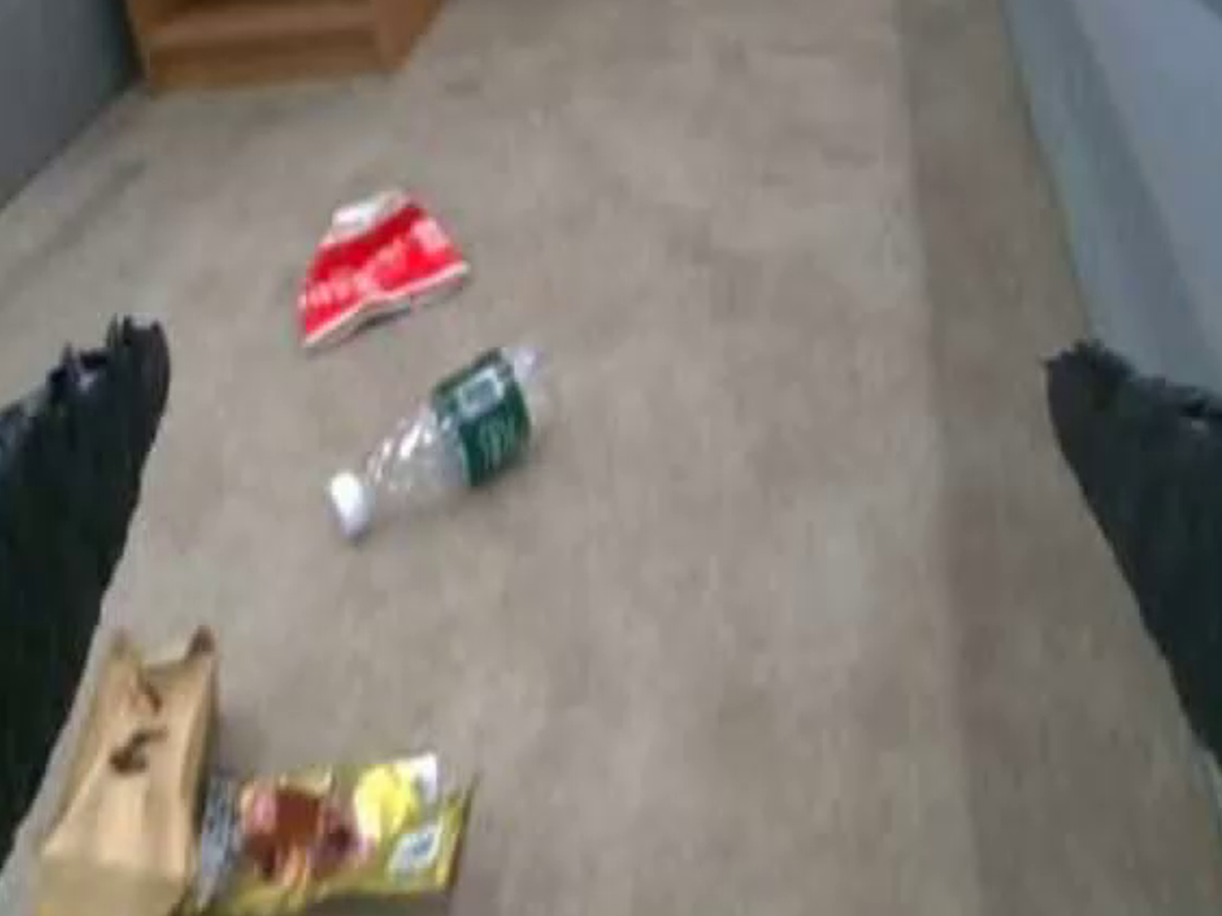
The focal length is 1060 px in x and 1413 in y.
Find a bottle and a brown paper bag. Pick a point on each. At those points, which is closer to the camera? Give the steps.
Bottle: pixel (474, 426), depth ≈ 78.2 cm
Brown paper bag: pixel (120, 849), depth ≈ 54.7 cm
Compare the depths: 54.7 < 78.2
Closer: brown paper bag
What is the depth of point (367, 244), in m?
1.037
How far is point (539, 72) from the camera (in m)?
1.423
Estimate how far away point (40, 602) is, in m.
0.092
